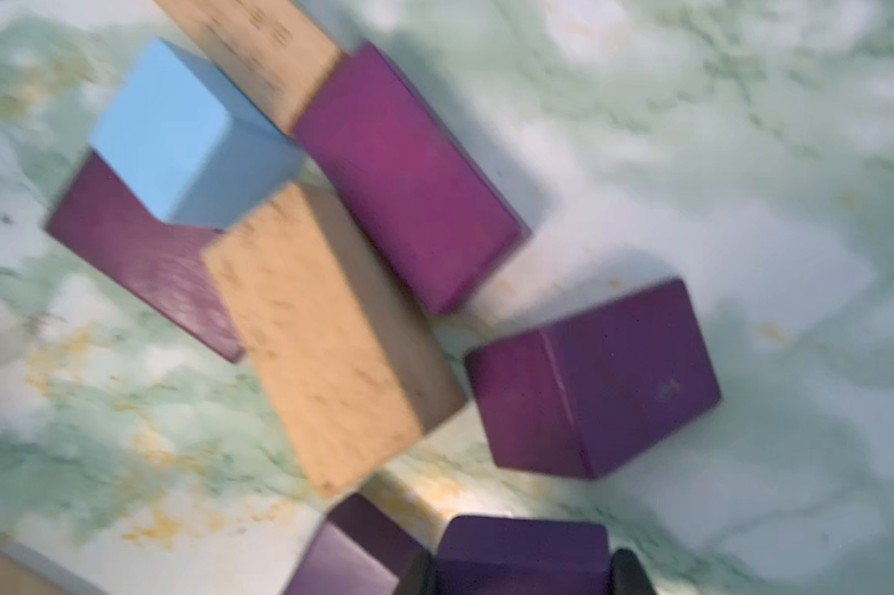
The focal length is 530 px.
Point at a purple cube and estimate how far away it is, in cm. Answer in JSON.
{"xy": [594, 384], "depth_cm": 10.7}
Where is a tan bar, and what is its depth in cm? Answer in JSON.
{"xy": [357, 378], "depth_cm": 11.3}
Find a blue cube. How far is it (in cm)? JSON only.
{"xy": [184, 138], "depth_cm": 12.1}
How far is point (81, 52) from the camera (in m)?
0.166
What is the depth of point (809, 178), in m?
0.121
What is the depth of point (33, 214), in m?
0.169
